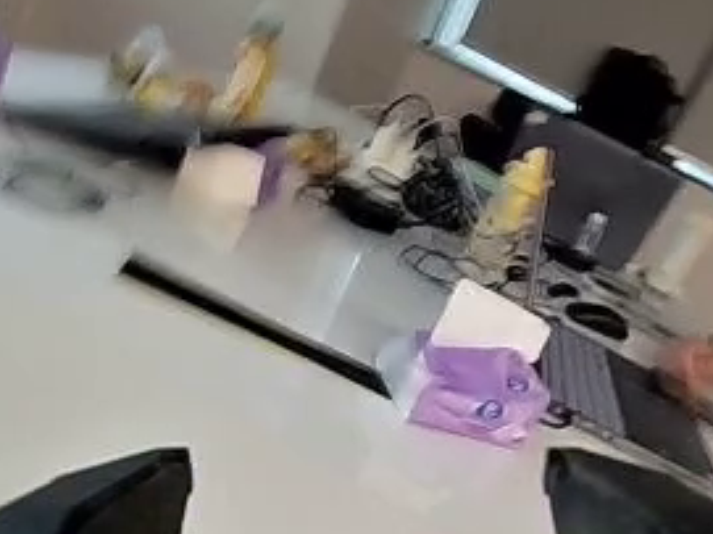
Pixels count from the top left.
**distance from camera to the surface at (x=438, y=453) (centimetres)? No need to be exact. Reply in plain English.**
The surface at (x=438, y=453) is at a depth of 56 centimetres.

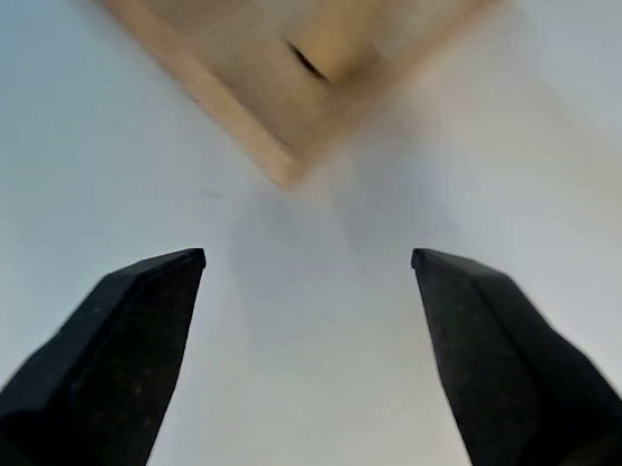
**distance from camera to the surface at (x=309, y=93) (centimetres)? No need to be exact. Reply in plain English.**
The surface at (x=309, y=93) is at a depth of 14 centimetres.

